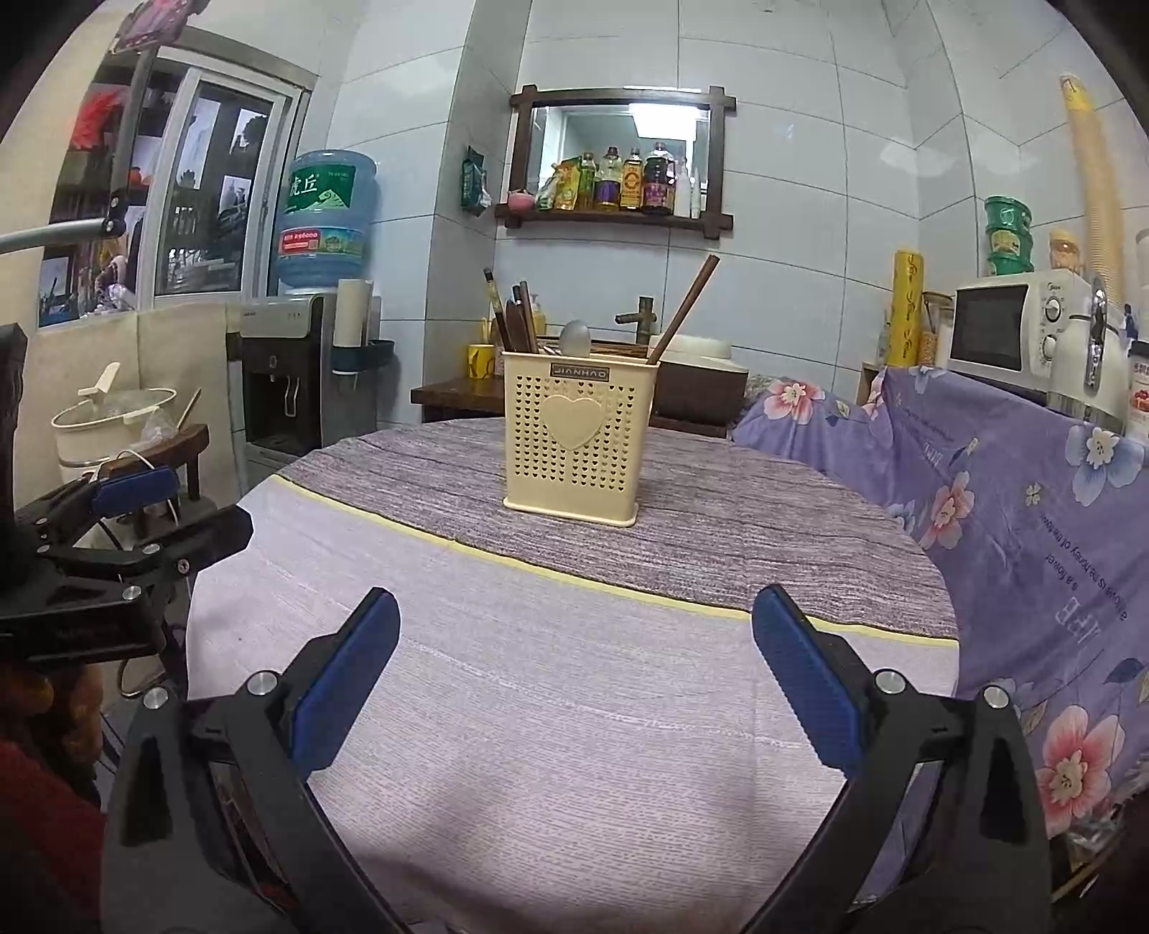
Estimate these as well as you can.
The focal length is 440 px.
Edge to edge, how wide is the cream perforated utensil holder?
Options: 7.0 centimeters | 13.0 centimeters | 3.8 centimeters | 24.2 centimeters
13.0 centimeters
